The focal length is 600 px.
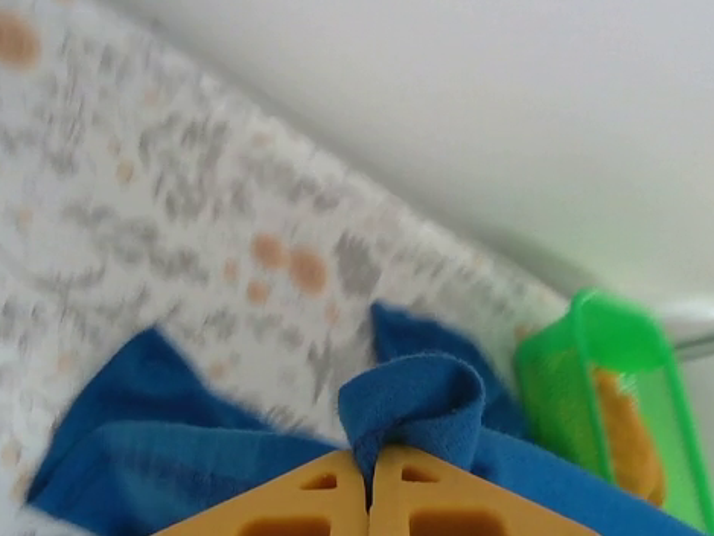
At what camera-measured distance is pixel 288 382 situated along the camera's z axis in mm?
446

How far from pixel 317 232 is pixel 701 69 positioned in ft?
1.136

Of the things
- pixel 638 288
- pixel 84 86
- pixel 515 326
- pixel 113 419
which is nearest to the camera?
pixel 113 419

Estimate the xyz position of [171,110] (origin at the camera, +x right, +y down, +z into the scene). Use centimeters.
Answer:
(-14.0, -11.9, 44.9)

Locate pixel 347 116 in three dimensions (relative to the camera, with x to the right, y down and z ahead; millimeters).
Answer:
(-9, -144, 568)

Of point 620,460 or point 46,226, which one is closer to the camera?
point 46,226

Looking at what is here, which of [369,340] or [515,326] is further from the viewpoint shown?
[515,326]

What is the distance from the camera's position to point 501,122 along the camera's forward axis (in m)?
0.558

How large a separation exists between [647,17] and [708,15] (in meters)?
0.044

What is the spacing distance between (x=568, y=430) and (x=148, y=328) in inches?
16.42

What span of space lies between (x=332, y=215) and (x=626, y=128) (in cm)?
28.6

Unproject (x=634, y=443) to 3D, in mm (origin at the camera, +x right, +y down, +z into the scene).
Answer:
(282, 179, 610)

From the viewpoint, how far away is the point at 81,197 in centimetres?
37.8

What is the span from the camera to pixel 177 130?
446 millimetres

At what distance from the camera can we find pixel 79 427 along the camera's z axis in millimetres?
332

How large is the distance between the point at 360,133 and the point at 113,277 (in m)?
0.298

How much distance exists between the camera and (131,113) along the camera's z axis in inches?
16.64

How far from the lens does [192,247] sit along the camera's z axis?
16.69 inches

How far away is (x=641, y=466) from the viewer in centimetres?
60.3

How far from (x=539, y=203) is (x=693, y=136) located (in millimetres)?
167

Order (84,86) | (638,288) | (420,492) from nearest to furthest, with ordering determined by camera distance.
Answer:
(420,492) < (84,86) < (638,288)

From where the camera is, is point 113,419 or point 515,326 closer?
point 113,419

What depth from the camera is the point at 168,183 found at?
1.398ft
